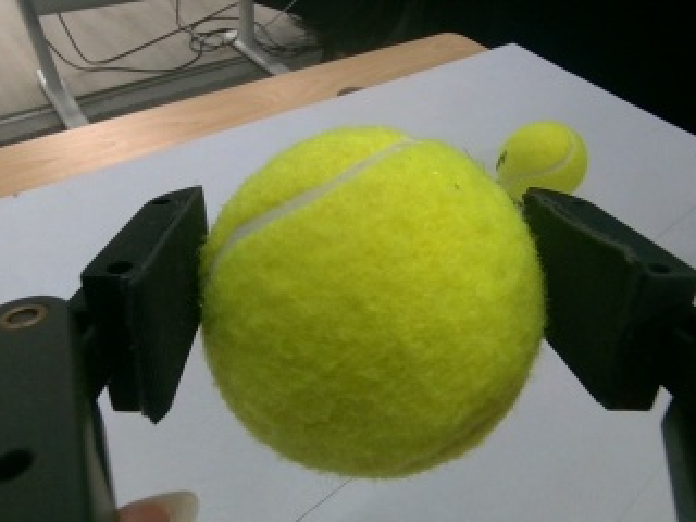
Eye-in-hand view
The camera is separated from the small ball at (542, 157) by 13.9 inches.
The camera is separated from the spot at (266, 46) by 82.1 inches.
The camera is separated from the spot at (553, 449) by 10.1 inches.
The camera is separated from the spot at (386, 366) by 2.9 inches.
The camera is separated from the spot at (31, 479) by 1.8 inches.
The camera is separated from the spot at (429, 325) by 2.9 inches.
